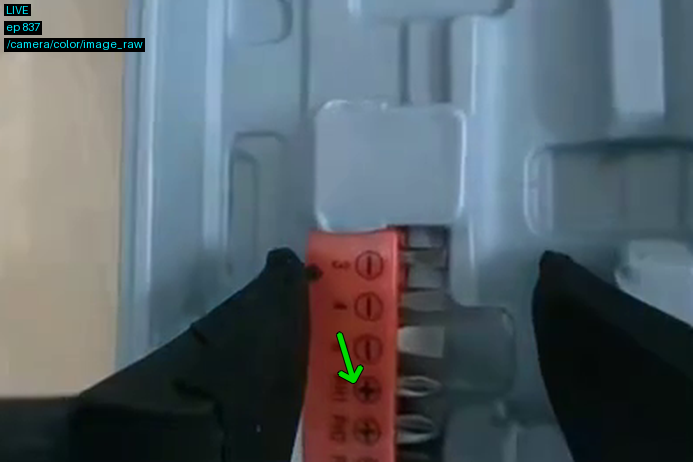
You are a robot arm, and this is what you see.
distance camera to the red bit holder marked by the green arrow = 0.097 m
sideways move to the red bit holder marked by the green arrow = Left 0.014 m
